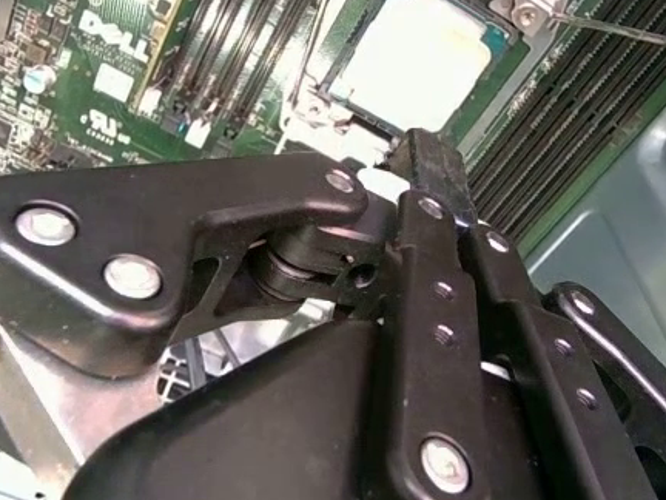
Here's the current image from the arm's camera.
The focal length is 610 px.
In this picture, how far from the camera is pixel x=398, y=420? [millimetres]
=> 65 mm
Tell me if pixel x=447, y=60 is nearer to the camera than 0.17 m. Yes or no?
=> no
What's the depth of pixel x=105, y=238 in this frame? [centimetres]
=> 7.4 cm
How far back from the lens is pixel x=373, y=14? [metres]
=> 0.206 m
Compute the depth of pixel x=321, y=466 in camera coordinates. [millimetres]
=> 65 mm
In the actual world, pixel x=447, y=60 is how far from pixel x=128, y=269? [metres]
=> 0.168 m
